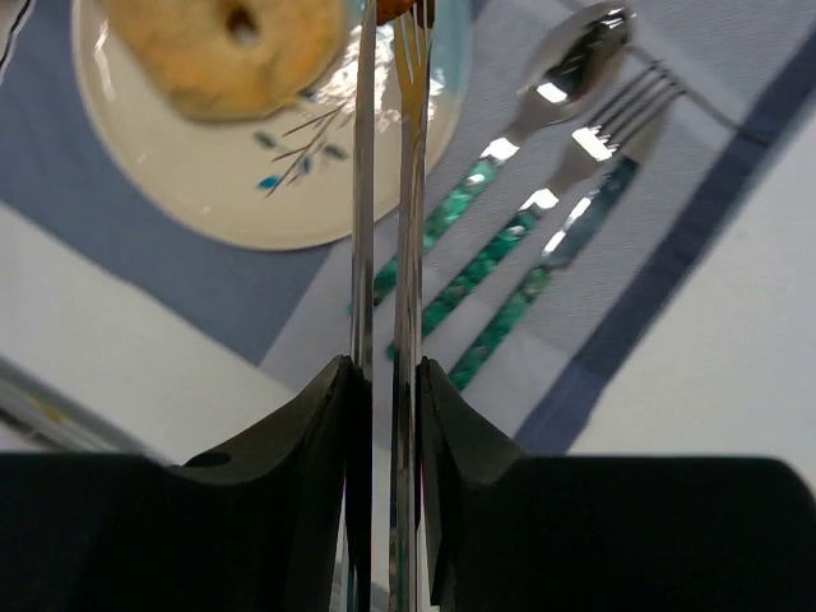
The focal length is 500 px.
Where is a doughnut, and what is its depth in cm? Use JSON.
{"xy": [227, 60], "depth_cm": 23.8}
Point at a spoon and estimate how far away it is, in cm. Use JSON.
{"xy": [576, 63], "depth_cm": 25.2}
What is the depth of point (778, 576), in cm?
2.9
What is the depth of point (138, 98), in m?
0.271
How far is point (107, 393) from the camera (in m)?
0.314
